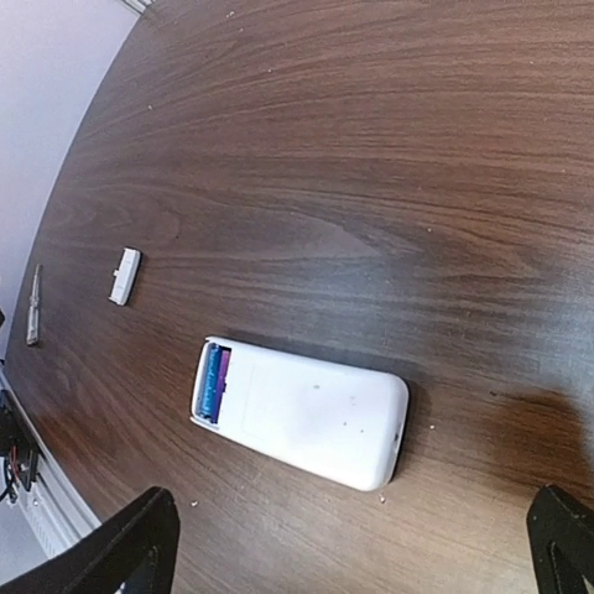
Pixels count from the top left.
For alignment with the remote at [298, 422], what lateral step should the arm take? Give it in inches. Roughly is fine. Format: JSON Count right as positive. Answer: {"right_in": -1}
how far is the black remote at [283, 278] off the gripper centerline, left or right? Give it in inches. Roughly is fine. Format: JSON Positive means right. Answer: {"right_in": null}
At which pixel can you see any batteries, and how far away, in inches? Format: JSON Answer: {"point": [213, 381], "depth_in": 9}
